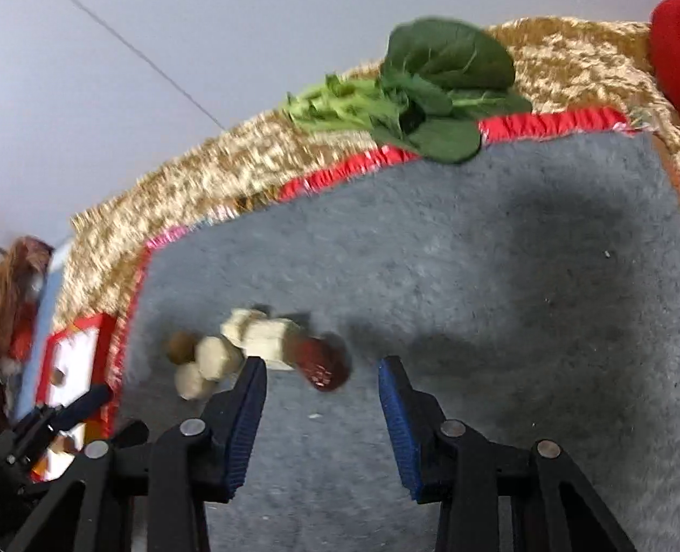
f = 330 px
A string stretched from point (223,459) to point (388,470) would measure 9.2 cm.
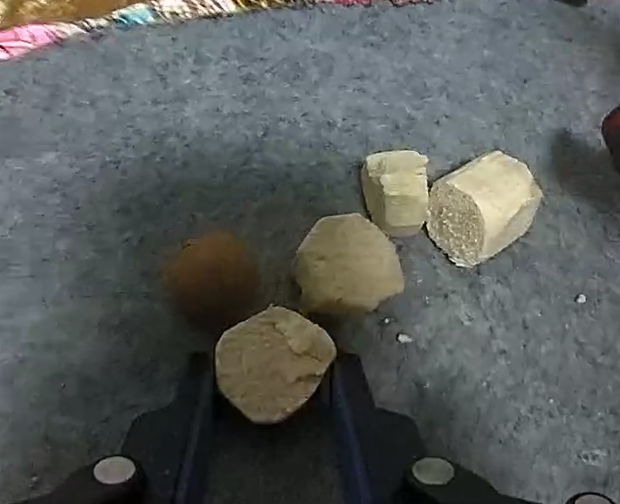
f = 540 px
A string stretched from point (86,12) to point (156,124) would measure 6.6 cm.
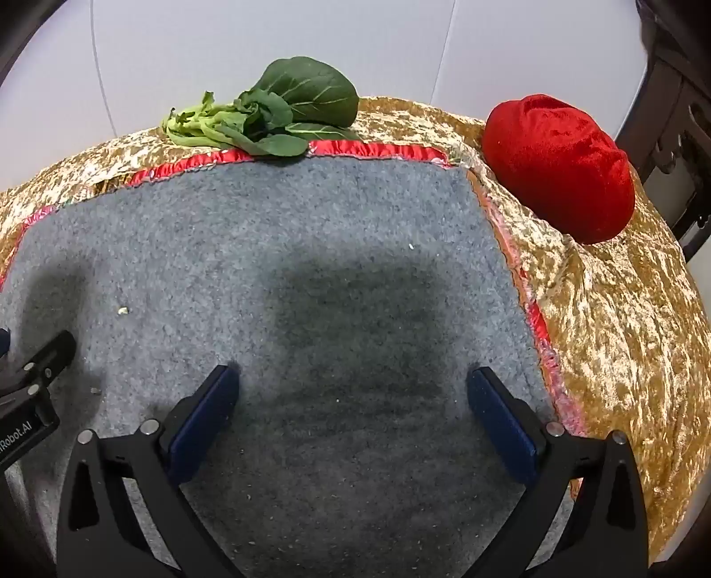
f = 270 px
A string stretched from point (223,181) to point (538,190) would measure 22.1 cm.
